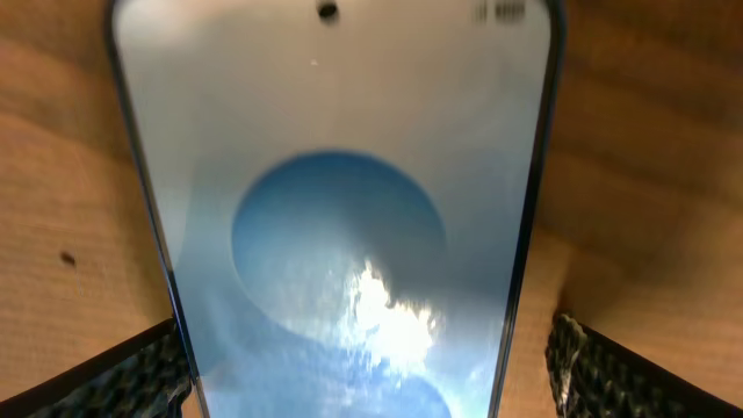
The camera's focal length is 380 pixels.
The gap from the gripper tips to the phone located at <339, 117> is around 5.7 cm.
